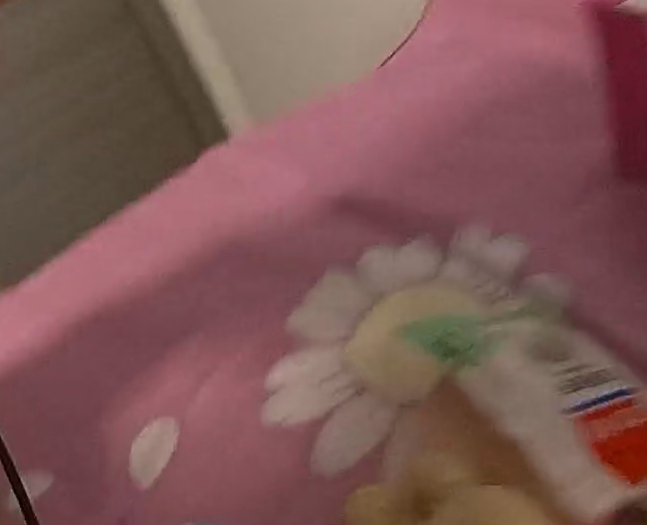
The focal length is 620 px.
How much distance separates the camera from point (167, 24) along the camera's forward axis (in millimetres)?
1305

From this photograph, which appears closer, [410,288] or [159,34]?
[410,288]

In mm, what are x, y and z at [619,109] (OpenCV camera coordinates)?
(141, -81, 270)

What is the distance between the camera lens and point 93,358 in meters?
0.298

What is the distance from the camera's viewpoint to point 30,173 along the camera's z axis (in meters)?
1.250

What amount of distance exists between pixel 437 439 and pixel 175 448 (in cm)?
11.1

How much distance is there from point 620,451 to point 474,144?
0.795ft

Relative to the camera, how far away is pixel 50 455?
0.818ft

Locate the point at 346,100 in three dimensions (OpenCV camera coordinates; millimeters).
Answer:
(19, -129, 477)

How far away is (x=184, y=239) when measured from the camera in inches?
14.49

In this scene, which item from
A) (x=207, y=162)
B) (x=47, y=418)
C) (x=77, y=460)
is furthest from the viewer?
(x=207, y=162)

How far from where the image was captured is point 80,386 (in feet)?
0.926

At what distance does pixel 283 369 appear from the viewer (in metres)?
0.248

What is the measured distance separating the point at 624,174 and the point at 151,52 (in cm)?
122.8

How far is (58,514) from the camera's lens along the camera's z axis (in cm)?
21.8

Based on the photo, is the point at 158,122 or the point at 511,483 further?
the point at 158,122

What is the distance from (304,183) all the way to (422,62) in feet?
0.678

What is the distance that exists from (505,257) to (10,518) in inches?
9.38

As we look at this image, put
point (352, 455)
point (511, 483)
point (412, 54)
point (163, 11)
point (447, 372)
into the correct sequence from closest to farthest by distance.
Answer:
point (511, 483) → point (447, 372) → point (352, 455) → point (412, 54) → point (163, 11)

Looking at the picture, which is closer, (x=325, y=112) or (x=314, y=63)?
(x=325, y=112)

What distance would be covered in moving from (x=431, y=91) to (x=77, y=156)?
3.463ft

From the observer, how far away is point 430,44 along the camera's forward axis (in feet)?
1.793

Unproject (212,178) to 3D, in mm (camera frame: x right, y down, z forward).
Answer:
(-76, -61, 431)
